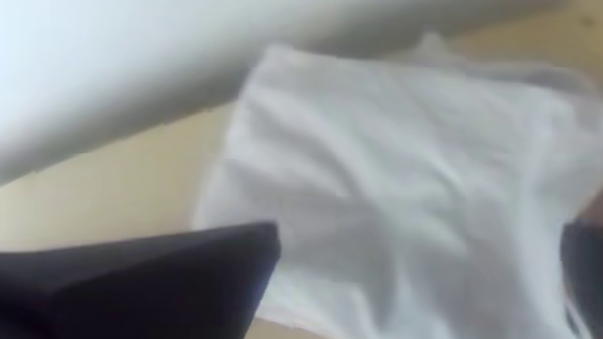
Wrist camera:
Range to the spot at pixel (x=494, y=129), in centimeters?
22.0
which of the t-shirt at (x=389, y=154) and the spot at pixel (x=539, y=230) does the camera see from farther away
t-shirt at (x=389, y=154)
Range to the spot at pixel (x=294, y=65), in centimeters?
29.0
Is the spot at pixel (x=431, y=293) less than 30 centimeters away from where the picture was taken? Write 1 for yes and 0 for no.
1
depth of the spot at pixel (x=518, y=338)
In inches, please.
6.5
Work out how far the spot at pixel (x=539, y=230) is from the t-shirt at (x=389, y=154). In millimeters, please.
89
